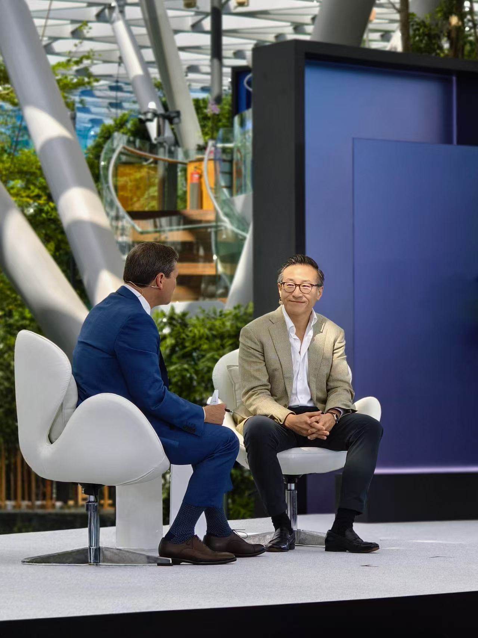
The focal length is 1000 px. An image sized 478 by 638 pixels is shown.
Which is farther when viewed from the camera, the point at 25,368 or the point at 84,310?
the point at 84,310

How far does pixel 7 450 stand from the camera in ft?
47.1

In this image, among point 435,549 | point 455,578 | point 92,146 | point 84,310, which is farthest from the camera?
point 92,146

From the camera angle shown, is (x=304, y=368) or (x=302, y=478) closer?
(x=304, y=368)

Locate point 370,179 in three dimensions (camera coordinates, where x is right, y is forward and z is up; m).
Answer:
(0.78, 5.96, 0.83)

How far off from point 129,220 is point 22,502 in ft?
13.5

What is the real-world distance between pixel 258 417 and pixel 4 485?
396 inches

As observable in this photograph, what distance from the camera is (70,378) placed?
3.59 metres

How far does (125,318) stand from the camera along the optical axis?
11.8ft

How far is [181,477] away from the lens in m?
4.36

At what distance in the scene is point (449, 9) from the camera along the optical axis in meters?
7.99

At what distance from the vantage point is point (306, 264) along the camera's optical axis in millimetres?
4418

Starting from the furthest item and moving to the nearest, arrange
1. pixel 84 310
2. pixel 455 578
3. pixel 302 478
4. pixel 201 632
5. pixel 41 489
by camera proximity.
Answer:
pixel 41 489 > pixel 84 310 > pixel 302 478 > pixel 455 578 > pixel 201 632

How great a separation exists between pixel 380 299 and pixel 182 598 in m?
3.40

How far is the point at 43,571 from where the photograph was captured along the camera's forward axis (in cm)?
352

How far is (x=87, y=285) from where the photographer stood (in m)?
8.98

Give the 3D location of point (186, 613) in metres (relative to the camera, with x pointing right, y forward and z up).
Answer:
(-0.13, 2.57, -0.76)

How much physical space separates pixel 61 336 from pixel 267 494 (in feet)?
16.9

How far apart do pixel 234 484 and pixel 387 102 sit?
2984 millimetres

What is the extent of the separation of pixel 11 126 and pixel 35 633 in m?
19.4

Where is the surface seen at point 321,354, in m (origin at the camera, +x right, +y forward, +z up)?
(0.36, 4.41, -0.16)

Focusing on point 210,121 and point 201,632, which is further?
point 210,121

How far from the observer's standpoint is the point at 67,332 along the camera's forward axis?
28.9 feet
